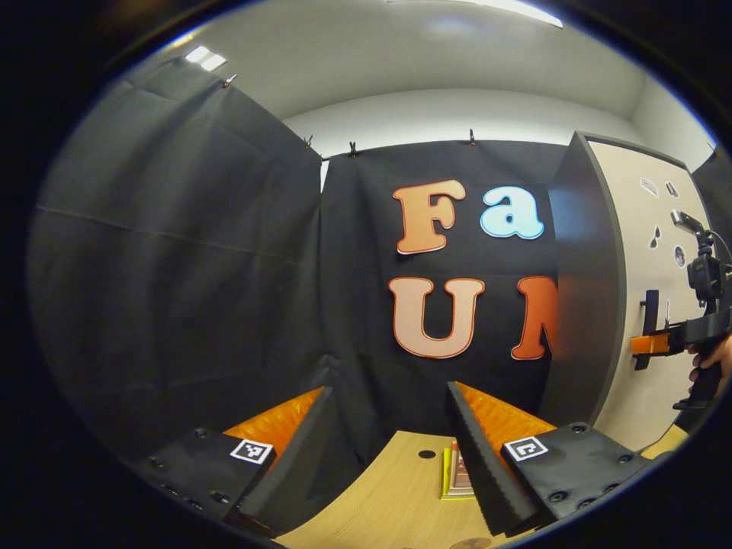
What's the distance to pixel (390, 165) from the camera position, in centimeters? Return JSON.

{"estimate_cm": 102.7}

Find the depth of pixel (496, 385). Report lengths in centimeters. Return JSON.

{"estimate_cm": 67.2}

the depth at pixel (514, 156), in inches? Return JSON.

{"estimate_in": 32.0}

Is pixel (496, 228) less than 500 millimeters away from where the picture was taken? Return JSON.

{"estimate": false}

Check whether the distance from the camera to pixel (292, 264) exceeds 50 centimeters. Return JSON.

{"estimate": true}

